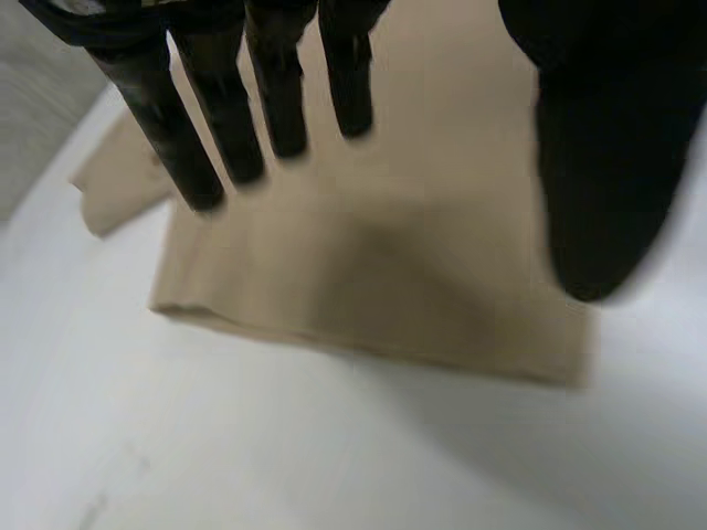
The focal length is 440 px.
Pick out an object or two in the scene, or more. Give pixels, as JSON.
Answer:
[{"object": "stitched leg hem", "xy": [365, 342]}]

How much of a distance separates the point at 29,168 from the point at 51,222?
135mm

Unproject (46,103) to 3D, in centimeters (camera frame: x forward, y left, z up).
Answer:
(66.0, 47.3, 25.5)

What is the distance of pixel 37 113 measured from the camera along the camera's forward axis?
25.76 inches

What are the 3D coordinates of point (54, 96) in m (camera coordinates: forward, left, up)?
(0.665, 0.464, 0.267)

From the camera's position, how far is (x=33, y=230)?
2.007 feet

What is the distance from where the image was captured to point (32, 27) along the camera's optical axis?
2.060ft

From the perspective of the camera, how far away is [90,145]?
657 mm

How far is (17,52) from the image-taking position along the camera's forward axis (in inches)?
24.48

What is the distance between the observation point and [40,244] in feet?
1.925

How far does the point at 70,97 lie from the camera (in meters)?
0.680

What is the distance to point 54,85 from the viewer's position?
0.662m

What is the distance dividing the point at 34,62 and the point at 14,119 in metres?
0.090
